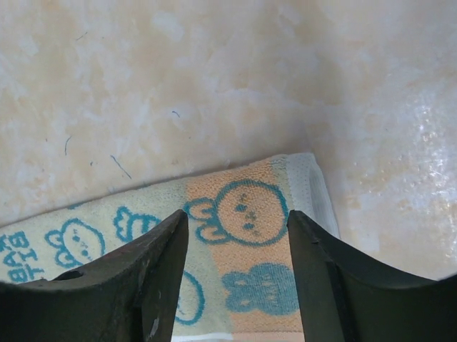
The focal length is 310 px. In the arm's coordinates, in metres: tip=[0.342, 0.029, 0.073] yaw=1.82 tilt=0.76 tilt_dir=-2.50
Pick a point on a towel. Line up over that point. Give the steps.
Towel: at (238, 299)
Where the gripper would land: (268, 192)
Gap right in the picture ≈ -0.023 m
Gap up in the picture ≈ -0.084 m
Picture right, in the arm's axes = (cos(yaw), sin(yaw)) = (cos(1.82), sin(1.82)) = (-0.247, 0.969)
Picture up, in the arm's axes = (-sin(yaw), cos(yaw)) = (-0.969, -0.247)
Move = gap right × picture right + gap up × picture up = -0.023 × (-0.247, 0.969) + (-0.084) × (-0.969, -0.247) = (0.087, -0.002) m
New position = tip + move = (0.342, 0.029) + (0.087, -0.002) = (0.429, 0.027) m
Distance to move = √(0.087² + (-0.002)²) = 0.087 m
Lined up before the move (within 0.02 m)? 0.087 ≥ 0.02, so no
